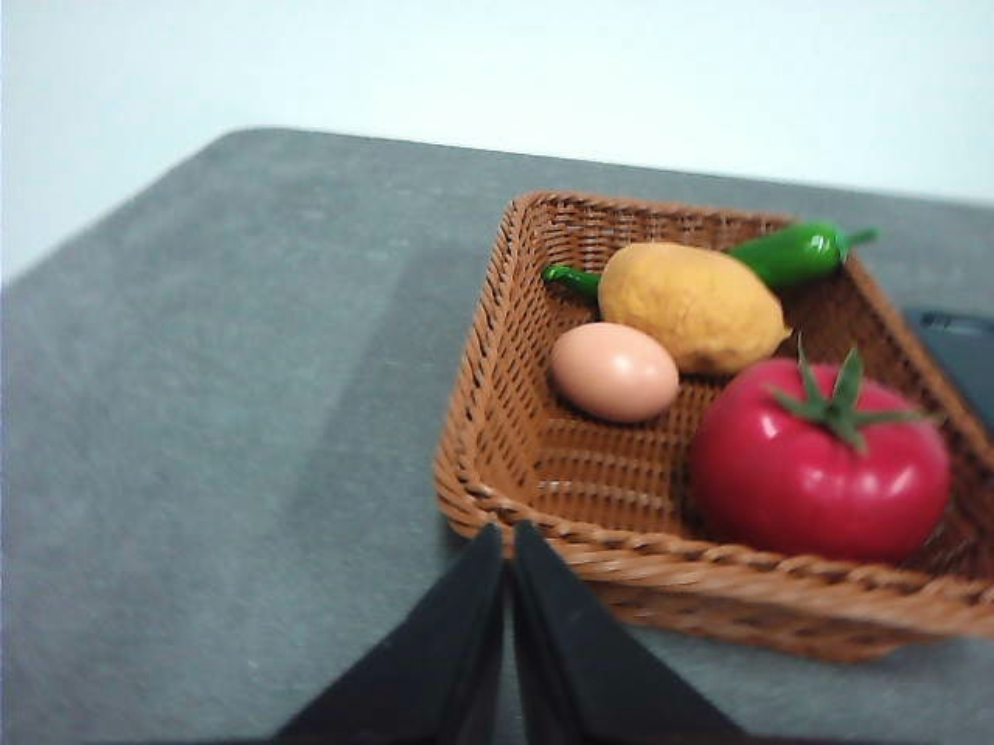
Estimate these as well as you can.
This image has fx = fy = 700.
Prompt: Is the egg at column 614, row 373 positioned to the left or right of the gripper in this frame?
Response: The egg at column 614, row 373? right.

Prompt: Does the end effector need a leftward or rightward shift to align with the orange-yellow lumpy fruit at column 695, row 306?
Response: The orange-yellow lumpy fruit at column 695, row 306? right.

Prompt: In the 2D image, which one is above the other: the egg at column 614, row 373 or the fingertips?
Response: The egg at column 614, row 373 appears above the fingertips in the 2D image.

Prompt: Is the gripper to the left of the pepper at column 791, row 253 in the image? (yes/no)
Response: yes

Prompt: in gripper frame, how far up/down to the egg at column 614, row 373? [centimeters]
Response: You'd move 3.6 cm down.

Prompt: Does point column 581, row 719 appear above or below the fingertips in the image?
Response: Point column 581, row 719 appears below the fingertips in the image.

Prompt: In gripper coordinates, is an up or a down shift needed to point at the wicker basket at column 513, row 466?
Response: The gripper should go down.

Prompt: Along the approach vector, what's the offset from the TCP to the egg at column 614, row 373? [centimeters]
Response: The egg at column 614, row 373: 18.1 cm.

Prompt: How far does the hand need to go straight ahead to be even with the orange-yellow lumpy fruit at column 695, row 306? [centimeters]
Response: Still 21.7 cm.

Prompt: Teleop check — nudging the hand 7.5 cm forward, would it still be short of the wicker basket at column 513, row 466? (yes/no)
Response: yes

